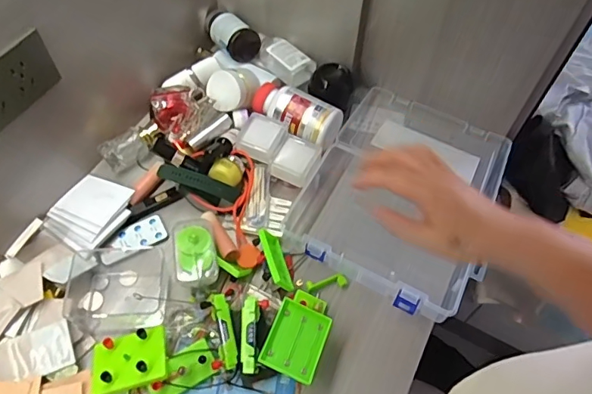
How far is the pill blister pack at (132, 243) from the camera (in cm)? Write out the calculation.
Edge pixels: (99, 256), (164, 225)
Actual size ≈ 9.3 cm
Size in the image = √((164 - 99)² + (256 - 225)²) = 72 px
Focal length ≈ 480 px
Depth = focal length × actual size / size in the image = 480 × 9.3 / 72 = 62.0 cm
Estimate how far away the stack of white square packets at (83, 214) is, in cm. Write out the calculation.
Edge pixels: (120, 184), (61, 243)
Actual size ≈ 11.0 cm
Size in the image = √((120 - 61)² + (243 - 184)²) = 83 px
Depth = focal length × actual size / size in the image = 480 × 11.0 / 83 = 63.6 cm
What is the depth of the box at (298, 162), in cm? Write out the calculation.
Edge pixels: (306, 143), (285, 183)
Actual size ≈ 6.3 cm
Size in the image = √((306 - 285)² + (183 - 143)²) = 45 px
Depth = focal length × actual size / size in the image = 480 × 6.3 / 45 = 67.2 cm
